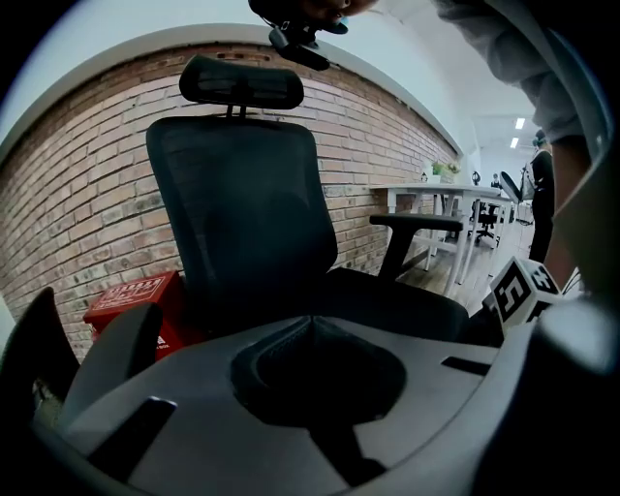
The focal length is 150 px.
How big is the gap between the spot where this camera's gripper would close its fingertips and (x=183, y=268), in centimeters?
29.6

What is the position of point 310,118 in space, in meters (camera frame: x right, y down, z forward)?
(-0.001, -0.564, 0.537)

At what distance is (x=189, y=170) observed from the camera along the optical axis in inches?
10.85

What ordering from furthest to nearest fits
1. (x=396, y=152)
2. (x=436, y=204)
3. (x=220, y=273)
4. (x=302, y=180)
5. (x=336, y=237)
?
(x=436, y=204) → (x=396, y=152) → (x=336, y=237) → (x=302, y=180) → (x=220, y=273)

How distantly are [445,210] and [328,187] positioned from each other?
108.5 cm

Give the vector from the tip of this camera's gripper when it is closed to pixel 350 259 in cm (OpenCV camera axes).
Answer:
(21.9, 3.1, 71.0)

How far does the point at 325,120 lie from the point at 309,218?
527mm

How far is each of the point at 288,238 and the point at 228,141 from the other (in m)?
0.33

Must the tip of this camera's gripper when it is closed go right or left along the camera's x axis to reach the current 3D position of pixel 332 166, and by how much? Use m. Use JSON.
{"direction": "right", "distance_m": 0.097}

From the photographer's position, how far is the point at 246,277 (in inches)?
13.37

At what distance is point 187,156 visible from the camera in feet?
0.89

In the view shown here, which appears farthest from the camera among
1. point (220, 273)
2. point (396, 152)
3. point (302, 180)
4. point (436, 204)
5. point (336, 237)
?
point (436, 204)

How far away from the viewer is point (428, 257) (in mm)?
1177

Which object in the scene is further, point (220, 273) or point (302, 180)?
point (302, 180)

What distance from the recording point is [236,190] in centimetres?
33.8

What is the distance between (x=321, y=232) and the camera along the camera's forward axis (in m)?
0.47

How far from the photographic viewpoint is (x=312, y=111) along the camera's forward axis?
1.746 ft

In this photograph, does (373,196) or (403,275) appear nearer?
(373,196)

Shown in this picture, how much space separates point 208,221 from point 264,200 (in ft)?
0.50

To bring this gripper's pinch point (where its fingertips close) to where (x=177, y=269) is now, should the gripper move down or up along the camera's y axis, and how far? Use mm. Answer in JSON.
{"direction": "down", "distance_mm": 41}

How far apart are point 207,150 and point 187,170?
0.257 ft

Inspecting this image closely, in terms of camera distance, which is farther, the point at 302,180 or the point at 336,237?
the point at 336,237

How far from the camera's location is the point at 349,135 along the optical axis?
64.7 centimetres

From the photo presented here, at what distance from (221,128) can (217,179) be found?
0.584 feet

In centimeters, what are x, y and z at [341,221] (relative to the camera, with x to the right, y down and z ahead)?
(15.7, -11.8, 73.3)

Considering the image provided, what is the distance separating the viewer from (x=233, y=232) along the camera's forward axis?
326 millimetres

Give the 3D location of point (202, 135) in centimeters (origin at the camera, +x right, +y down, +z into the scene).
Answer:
(-29.2, -29.7, 28.8)
